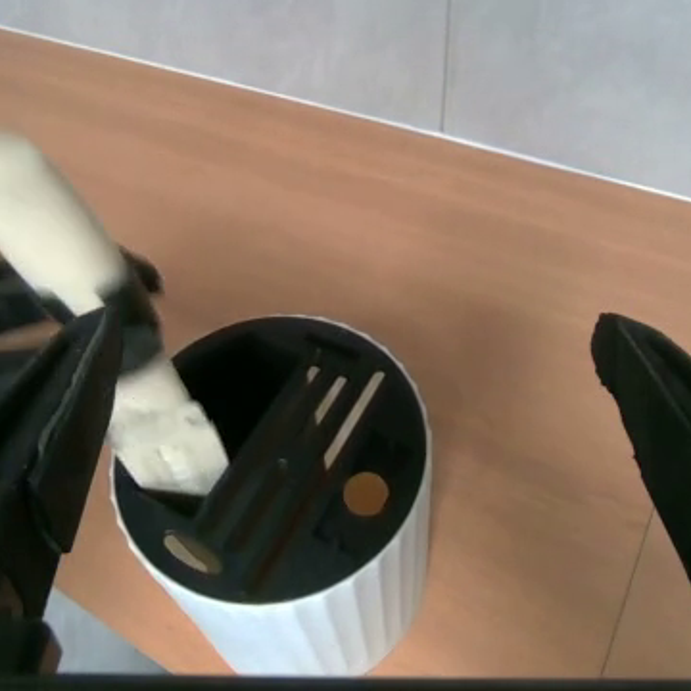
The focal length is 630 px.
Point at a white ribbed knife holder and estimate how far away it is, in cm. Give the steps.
Pixel: (279, 574)
Endpoints: (114, 496), (428, 496)
Apparent span = 428 - 114 = 314 px
Actual span ≈ 13.7 cm
Distance from the camera = focal length · actual span / apparent span = 630 · 13.7 / 314 = 27.5 cm
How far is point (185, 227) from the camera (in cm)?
70.1
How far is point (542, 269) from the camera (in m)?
0.60
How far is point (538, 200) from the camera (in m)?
0.66
